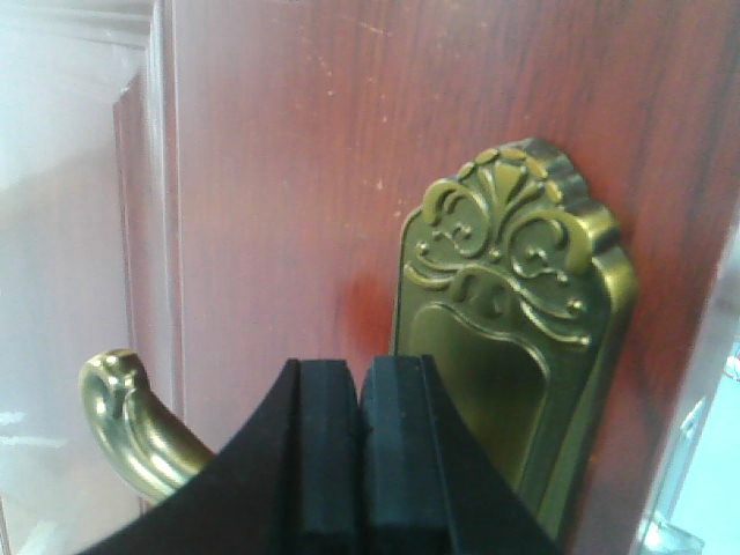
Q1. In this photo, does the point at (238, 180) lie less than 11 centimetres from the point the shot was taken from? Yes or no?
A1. No

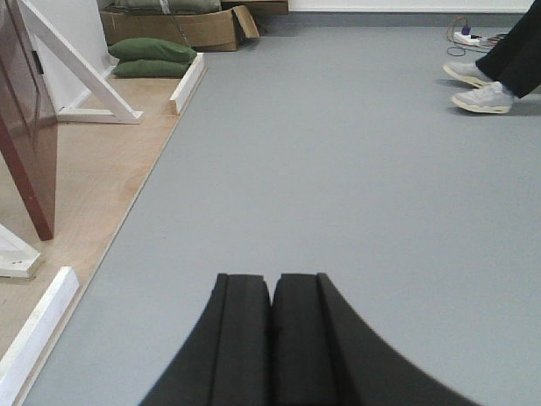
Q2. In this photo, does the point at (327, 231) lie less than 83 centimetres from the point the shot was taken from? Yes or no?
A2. No

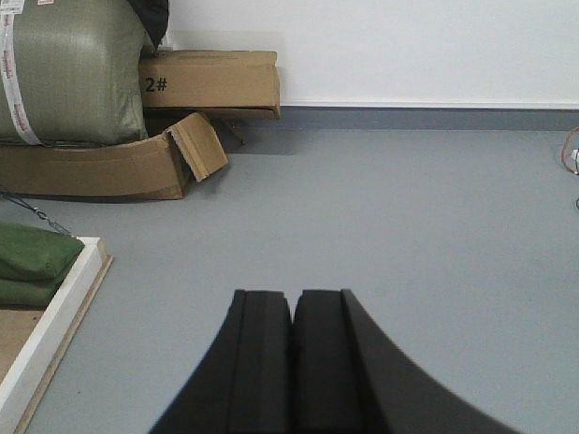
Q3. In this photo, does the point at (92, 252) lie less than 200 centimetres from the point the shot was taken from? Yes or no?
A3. Yes

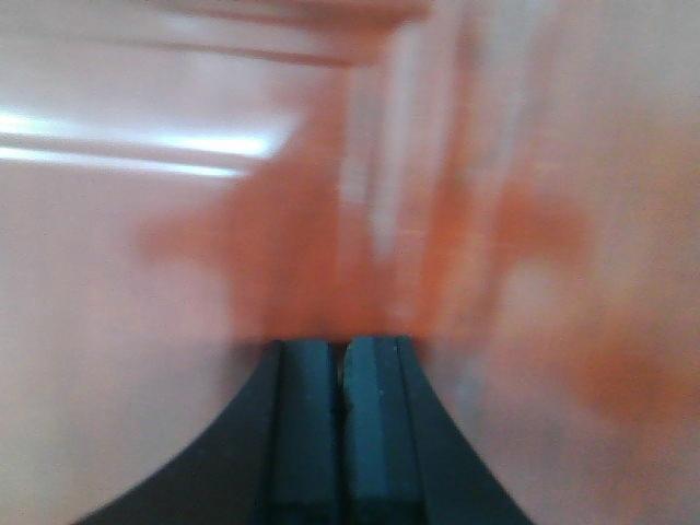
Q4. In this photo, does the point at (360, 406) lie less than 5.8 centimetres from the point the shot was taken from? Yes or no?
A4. No

